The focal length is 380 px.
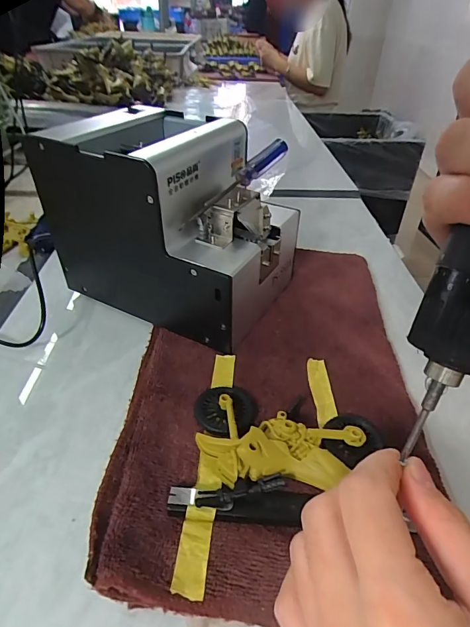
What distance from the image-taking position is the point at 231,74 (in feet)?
4.553

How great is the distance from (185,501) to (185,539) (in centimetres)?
1.8

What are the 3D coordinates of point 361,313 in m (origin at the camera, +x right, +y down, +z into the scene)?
(0.112, 0.000, 0.339)

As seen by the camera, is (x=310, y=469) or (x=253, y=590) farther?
(x=310, y=469)

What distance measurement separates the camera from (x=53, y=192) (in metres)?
0.306

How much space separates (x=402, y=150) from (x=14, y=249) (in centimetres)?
117.9

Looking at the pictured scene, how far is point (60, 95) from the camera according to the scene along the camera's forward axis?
884 mm

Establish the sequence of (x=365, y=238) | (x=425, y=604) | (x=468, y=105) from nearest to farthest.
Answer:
(x=425, y=604) → (x=468, y=105) → (x=365, y=238)

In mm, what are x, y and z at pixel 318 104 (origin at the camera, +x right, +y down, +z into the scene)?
(331, -832, 1517)

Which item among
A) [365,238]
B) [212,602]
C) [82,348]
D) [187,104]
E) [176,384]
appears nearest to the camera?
[212,602]

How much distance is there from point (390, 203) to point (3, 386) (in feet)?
4.339

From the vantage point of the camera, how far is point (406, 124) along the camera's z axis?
1.285m

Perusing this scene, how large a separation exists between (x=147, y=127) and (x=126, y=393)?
22.7 cm

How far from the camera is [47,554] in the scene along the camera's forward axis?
20.2 cm

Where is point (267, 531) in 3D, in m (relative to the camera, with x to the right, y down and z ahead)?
(0.017, 0.115, 0.200)

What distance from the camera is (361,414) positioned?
26.2cm

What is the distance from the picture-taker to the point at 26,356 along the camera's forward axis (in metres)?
0.310

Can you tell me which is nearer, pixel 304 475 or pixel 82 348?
pixel 304 475

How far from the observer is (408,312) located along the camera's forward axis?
371 mm

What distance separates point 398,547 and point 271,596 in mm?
97

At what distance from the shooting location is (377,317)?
13.24 inches

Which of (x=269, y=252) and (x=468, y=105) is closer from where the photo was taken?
(x=468, y=105)

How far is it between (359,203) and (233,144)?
307 millimetres
